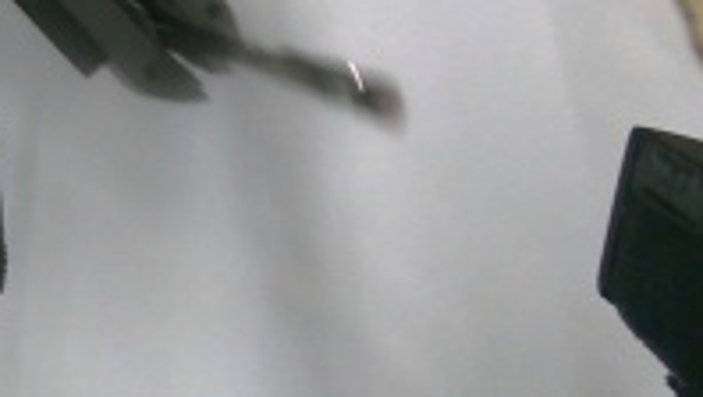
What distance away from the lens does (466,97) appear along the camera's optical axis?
27.2 cm

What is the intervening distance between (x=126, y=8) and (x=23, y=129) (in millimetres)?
131

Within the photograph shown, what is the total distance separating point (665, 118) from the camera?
280 mm

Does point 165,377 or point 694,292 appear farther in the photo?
point 165,377

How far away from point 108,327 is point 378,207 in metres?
0.092

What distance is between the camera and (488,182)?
0.261 m

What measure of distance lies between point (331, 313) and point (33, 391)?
90 mm

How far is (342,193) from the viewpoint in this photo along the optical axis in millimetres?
252

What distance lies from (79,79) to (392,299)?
0.415 feet

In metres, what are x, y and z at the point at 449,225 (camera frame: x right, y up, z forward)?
(0.030, -0.008, 0.254)

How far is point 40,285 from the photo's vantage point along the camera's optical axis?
8.93 inches

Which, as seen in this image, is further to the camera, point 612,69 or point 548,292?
point 612,69

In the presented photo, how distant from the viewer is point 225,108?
0.257m

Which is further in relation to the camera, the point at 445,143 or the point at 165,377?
the point at 445,143

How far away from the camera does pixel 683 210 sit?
8.9 centimetres

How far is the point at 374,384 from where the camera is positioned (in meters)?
0.233

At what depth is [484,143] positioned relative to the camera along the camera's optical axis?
0.267 meters

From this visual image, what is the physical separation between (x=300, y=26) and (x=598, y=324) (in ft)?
0.447

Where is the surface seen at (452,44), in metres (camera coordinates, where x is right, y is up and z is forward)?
(0.035, 0.055, 0.279)

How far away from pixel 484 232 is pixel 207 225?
8.7 centimetres

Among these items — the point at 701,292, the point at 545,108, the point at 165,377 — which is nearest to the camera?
the point at 701,292

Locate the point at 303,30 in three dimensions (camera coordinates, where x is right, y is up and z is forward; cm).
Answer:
(-1.8, 6.0, 27.3)

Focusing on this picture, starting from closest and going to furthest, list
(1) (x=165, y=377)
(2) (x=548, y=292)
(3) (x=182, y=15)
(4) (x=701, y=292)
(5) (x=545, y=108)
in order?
(4) (x=701, y=292) < (3) (x=182, y=15) < (1) (x=165, y=377) < (2) (x=548, y=292) < (5) (x=545, y=108)
